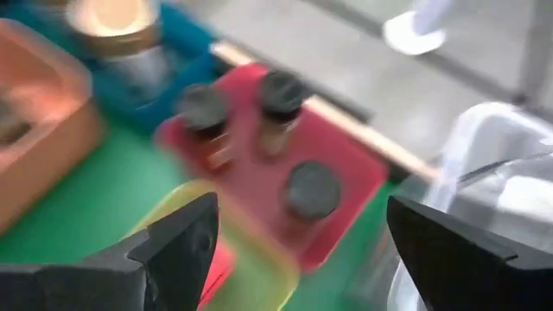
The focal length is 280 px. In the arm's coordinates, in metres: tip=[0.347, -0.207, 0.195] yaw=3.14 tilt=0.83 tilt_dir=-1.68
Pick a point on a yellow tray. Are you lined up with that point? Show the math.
Yellow tray: pixel (257, 288)
Where the gripper would land if lowered straight down: (273, 255)
Gap right in the picture ≈ -0.011 m
Gap up in the picture ≈ -0.027 m
Picture right, in the arm's axes = (cos(yaw), sin(yaw)) = (cos(3.14), sin(3.14)) = (-1.000, 0.002)
Picture up, in the arm's axes = (-sin(yaw), cos(yaw)) = (-0.002, -1.000)
Move = gap right * picture right + gap up * picture up = -0.011 * (-1.000, 0.002) + (-0.027) * (-0.002, -1.000) = (0.011, 0.027) m
New position = tip + move = (0.347, -0.207) + (0.011, 0.027) = (0.358, -0.180) m
Distance to move = sqrt(0.011^2 + 0.027^2) = 0.029 m
Lined up (within 0.02 m)? 0.029 >= 0.02, so no
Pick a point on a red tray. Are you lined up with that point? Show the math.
Red tray: pixel (252, 180)
Where the gripper would land if lowered straight down: (273, 255)
Gap right in the picture ≈ -0.021 m
Gap up in the picture ≈ 0.082 m
Picture right, in the arm's axes = (cos(yaw), sin(yaw)) = (cos(3.14), sin(3.14)) = (-1.000, 0.002)
Picture up, in the arm's axes = (-sin(yaw), cos(yaw)) = (-0.002, -1.000)
Move = gap right * picture right + gap up * picture up = -0.021 * (-1.000, 0.002) + 0.082 * (-0.002, -1.000) = (0.021, -0.082) m
New position = tip + move = (0.347, -0.207) + (0.021, -0.082) = (0.368, -0.289) m
Distance to move = sqrt(0.021^2 + (-0.082)^2) = 0.085 m
Lined up (within 0.02 m)? 0.085 >= 0.02, so no
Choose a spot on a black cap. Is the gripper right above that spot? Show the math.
Black cap: pixel (312, 182)
Where the gripper would land if lowered straight down: (273, 255)
Gap right in the picture ≈ 0.024 m
Gap up in the picture ≈ 0.045 m
Picture right, in the arm's axes = (cos(yaw), sin(yaw)) = (cos(3.14), sin(3.14)) = (-1.000, 0.002)
Picture up, in the arm's axes = (-sin(yaw), cos(yaw)) = (-0.002, -1.000)
Move = gap right * picture right + gap up * picture up = 0.024 * (-1.000, 0.002) + 0.045 * (-0.002, -1.000) = (-0.024, -0.045) m
New position = tip + move = (0.347, -0.207) + (-0.024, -0.045) = (0.323, -0.252) m
Distance to move = sqrt((-0.024)^2 + (-0.045)^2) = 0.051 m
Lined up (within 0.02 m)? 0.051 >= 0.02, so no
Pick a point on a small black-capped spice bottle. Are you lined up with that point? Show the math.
Small black-capped spice bottle: pixel (204, 104)
Where the gripper would land if lowered straight down: (273, 255)
Gap right in the picture ≈ -0.062 m
Gap up in the picture ≈ 0.104 m
Picture right, in the arm's axes = (cos(yaw), sin(yaw)) = (cos(3.14), sin(3.14)) = (-1.000, 0.002)
Picture up, in the arm's axes = (-sin(yaw), cos(yaw)) = (-0.002, -1.000)
Move = gap right * picture right + gap up * picture up = -0.062 * (-1.000, 0.002) + 0.104 * (-0.002, -1.000) = (0.062, -0.104) m
New position = tip + move = (0.347, -0.207) + (0.062, -0.104) = (0.409, -0.311) m
Distance to move = sqrt(0.062^2 + (-0.104)^2) = 0.121 m
Lined up (within 0.02 m)? 0.121 >= 0.02, so no
